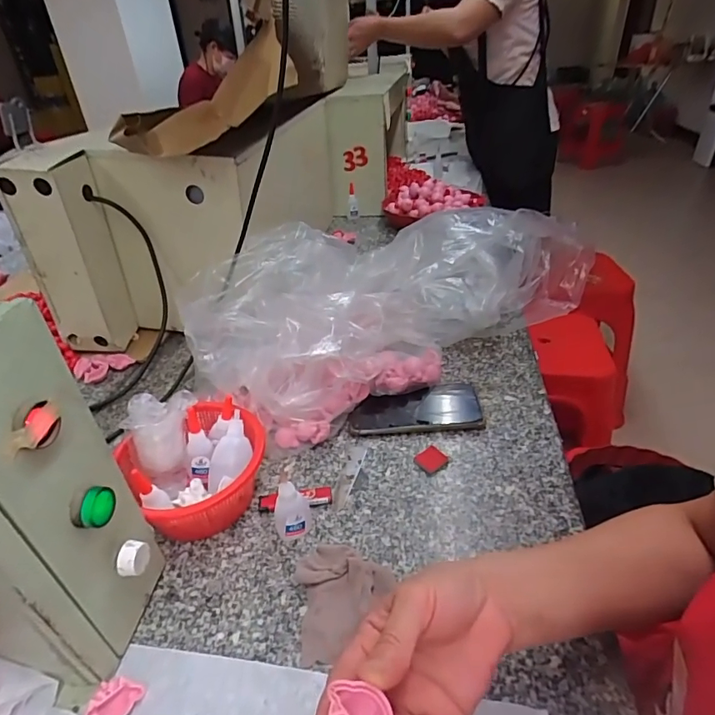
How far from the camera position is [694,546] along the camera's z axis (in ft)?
1.098

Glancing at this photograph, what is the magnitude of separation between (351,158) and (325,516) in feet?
3.029

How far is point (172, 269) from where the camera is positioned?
0.726 meters

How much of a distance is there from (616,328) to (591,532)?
132.3 centimetres

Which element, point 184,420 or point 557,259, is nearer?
point 184,420

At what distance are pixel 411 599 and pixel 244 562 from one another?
0.778 ft

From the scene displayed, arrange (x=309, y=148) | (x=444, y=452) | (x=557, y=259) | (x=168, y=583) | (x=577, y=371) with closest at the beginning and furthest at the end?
1. (x=168, y=583)
2. (x=444, y=452)
3. (x=557, y=259)
4. (x=309, y=148)
5. (x=577, y=371)

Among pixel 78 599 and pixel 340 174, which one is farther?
pixel 340 174

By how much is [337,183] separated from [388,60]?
130.3 centimetres

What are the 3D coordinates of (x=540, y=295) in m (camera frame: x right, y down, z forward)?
(0.306, -0.104, 0.793)

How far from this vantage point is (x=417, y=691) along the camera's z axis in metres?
0.256

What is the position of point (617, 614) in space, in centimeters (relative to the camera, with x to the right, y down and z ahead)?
(16.9, 16.7, 30.8)

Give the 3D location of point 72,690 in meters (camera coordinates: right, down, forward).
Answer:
(-0.211, 0.246, 0.350)

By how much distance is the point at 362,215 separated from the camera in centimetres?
122.2

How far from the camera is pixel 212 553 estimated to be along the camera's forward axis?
45.5 centimetres

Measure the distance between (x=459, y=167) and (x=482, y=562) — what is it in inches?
59.68

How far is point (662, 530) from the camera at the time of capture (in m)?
0.349

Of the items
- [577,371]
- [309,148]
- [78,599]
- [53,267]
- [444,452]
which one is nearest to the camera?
[78,599]

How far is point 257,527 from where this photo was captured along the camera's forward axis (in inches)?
18.77

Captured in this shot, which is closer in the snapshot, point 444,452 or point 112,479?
point 112,479

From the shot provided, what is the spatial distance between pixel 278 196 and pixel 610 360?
114.3cm

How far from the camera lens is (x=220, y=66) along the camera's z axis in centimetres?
241.2

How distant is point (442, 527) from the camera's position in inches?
18.28
